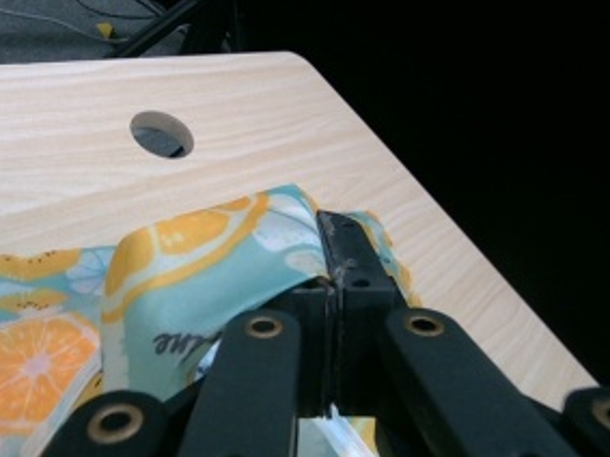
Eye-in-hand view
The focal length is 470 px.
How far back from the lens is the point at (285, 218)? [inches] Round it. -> 5 inches
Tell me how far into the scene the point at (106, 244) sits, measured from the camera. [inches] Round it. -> 11 inches
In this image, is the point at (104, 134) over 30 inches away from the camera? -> No
